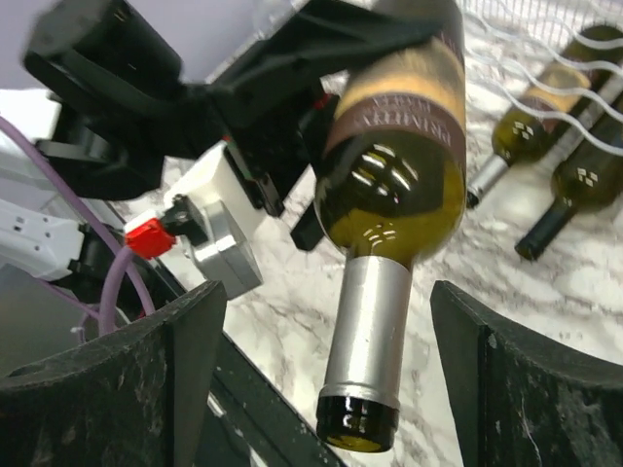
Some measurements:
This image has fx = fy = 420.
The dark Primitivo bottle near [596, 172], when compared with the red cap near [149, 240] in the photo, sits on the right.
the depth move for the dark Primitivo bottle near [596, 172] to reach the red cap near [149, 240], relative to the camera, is closer
